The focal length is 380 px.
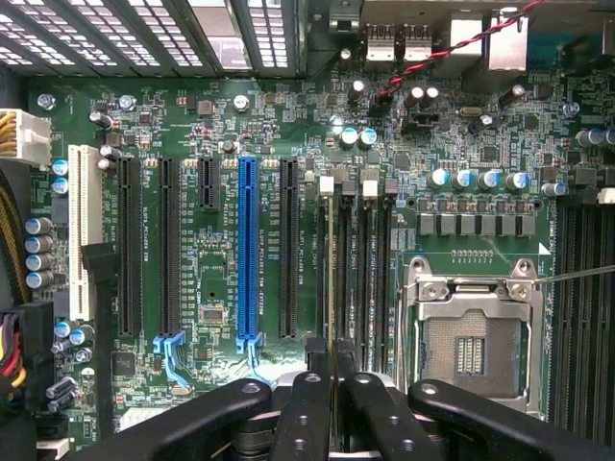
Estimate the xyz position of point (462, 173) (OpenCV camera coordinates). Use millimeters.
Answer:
(78, -31, 188)

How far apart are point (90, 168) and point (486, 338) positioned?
0.218m

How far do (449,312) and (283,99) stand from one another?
0.138 meters

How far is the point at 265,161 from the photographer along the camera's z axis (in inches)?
7.69

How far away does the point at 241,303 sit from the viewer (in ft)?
0.618

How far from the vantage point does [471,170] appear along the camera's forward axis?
0.196 metres

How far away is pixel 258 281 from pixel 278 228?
0.097 ft

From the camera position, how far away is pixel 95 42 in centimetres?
15.7

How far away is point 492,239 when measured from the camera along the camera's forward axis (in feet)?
0.647

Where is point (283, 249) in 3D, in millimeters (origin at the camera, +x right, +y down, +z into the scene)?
(-11, 7, 193)

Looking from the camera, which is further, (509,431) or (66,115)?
(66,115)

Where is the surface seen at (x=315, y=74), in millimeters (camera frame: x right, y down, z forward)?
(5, -83, 194)

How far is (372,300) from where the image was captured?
0.196m

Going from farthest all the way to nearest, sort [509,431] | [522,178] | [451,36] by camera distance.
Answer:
[522,178] → [451,36] → [509,431]

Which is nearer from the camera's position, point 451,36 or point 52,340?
point 451,36

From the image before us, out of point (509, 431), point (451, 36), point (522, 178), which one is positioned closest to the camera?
point (509, 431)

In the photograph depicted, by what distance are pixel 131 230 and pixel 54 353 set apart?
78 millimetres

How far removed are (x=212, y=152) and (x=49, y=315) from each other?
0.391ft

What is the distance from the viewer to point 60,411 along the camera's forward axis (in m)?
0.199

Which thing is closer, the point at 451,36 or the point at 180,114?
the point at 451,36

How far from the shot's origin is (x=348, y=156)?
0.643ft

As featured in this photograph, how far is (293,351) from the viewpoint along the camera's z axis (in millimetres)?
199

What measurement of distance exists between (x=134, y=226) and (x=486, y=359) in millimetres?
196
